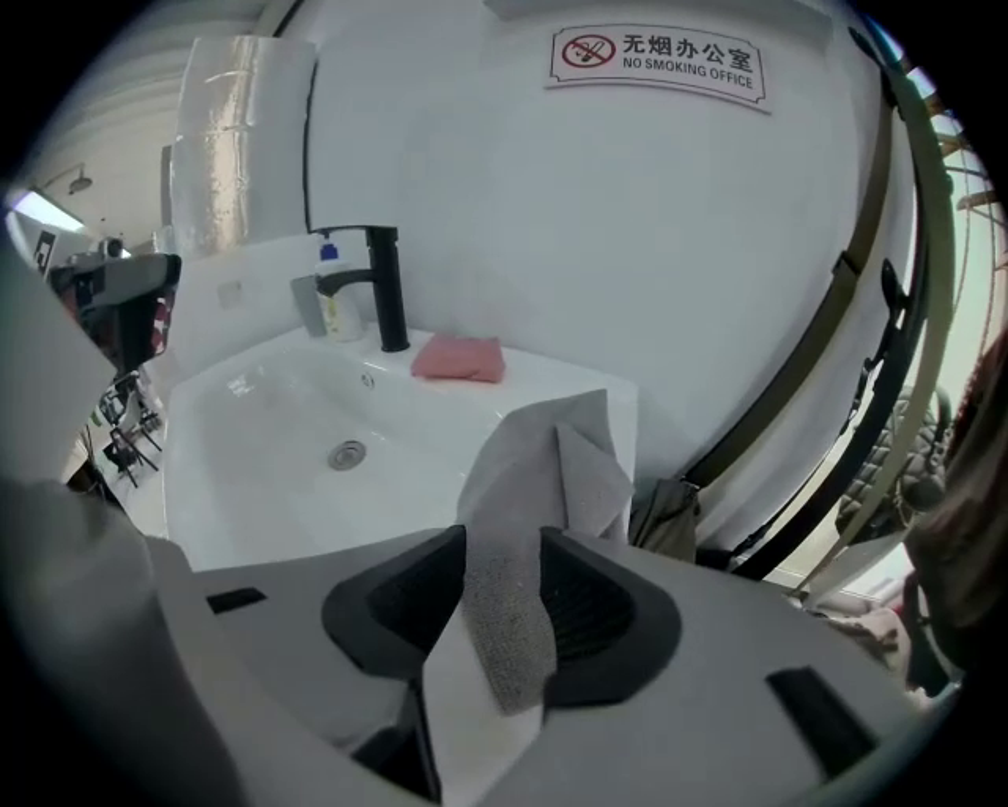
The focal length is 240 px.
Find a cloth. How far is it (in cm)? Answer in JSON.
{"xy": [446, 357], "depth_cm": 29.3}
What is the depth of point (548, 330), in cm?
31.6
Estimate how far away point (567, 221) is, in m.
0.236
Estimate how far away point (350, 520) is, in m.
0.246
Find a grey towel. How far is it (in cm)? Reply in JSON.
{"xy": [547, 468], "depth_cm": 16.6}
